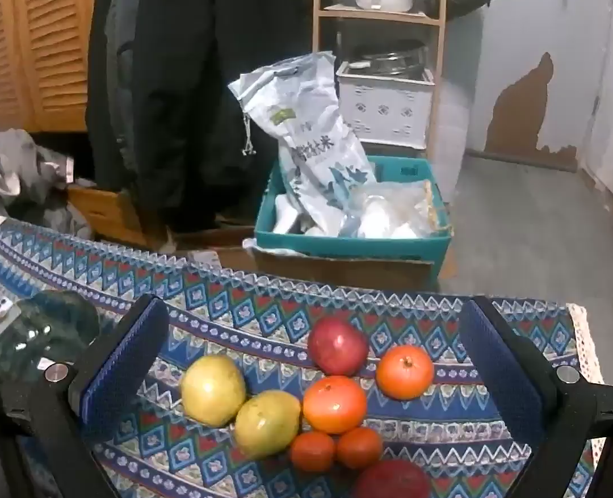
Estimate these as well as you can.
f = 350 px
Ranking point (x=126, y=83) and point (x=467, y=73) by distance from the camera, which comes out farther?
Point (x=467, y=73)
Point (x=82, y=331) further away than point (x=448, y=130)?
No
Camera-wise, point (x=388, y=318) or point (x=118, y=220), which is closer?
Point (x=388, y=318)
